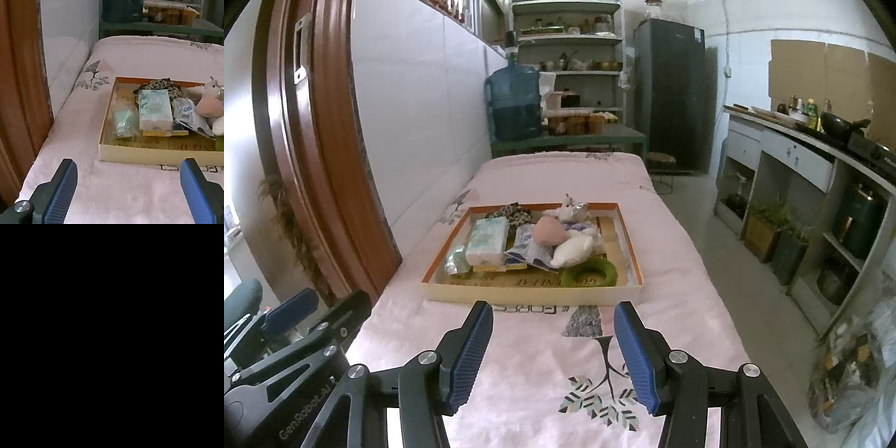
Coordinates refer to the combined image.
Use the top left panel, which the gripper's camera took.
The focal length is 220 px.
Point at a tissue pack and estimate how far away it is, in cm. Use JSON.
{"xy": [155, 108], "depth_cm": 35.5}
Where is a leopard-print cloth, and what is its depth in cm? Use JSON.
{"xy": [159, 83], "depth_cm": 44.1}
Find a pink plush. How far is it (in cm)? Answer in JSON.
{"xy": [209, 105], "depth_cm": 34.9}
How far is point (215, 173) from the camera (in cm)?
31.3
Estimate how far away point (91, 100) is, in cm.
47.3
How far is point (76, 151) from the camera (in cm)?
34.1
